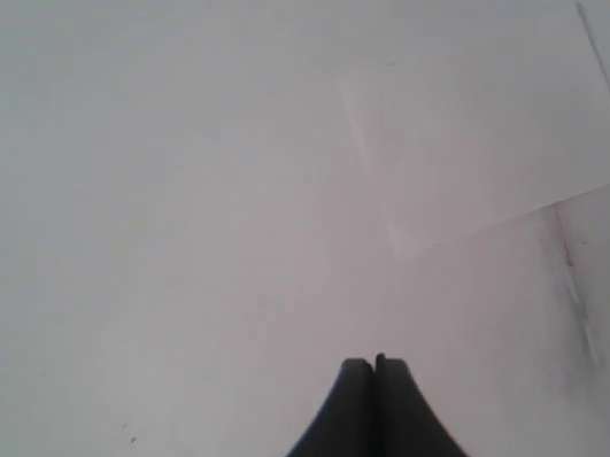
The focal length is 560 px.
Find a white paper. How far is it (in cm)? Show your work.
Pixel: (478, 132)
Edge pixels: (367, 169), (605, 83)
Size in the image = √((605 - 367)² + (169 - 83)²) = 253 px
Actual size ≈ 14.2 cm
Depth = focal length × actual size / size in the image = 560 × 14.2 / 253 = 31.4 cm
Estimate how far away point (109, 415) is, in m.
0.290
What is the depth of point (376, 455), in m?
0.093
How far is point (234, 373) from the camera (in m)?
0.294
